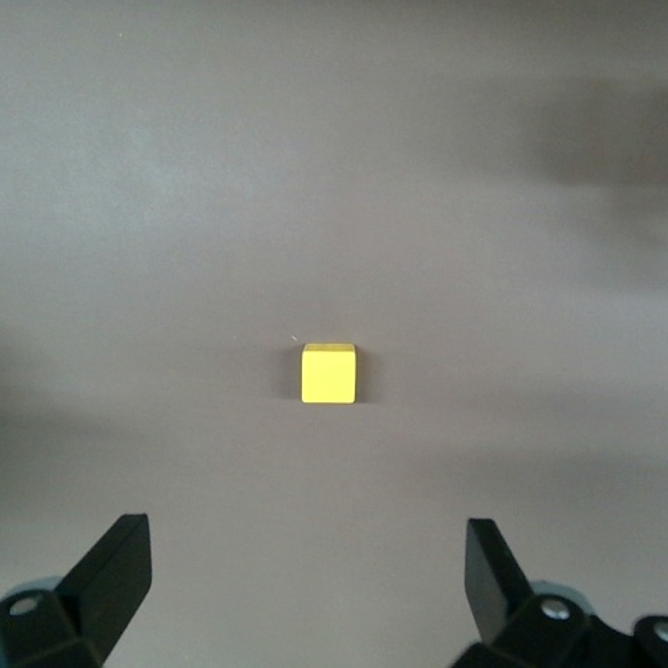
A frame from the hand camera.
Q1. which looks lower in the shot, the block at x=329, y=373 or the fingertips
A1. the fingertips

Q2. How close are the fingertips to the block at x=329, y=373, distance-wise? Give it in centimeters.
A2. 34.1

